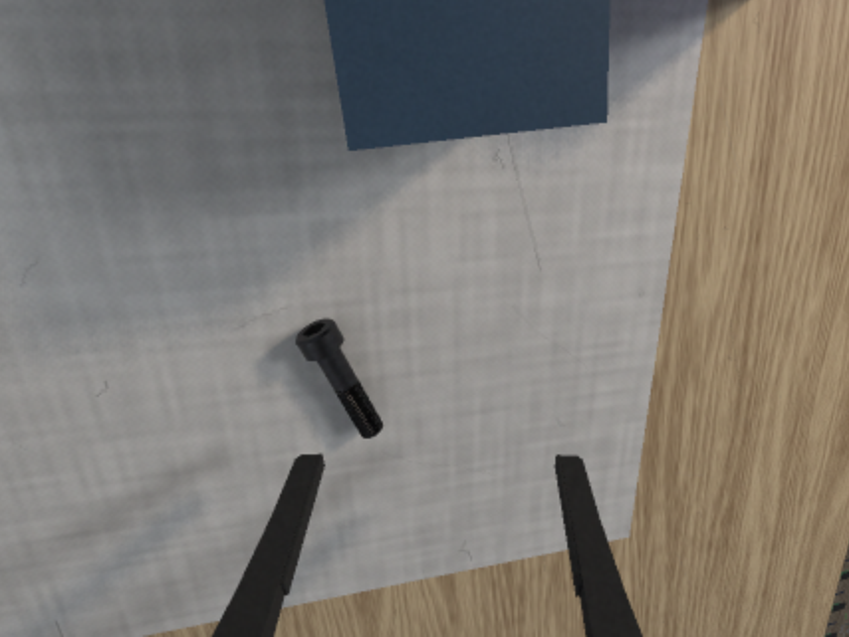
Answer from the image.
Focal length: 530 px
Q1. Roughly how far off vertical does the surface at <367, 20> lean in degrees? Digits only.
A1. 90

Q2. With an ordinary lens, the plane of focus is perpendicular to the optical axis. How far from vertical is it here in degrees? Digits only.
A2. 63

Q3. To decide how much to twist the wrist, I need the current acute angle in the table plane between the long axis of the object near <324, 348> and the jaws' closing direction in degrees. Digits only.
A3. 69

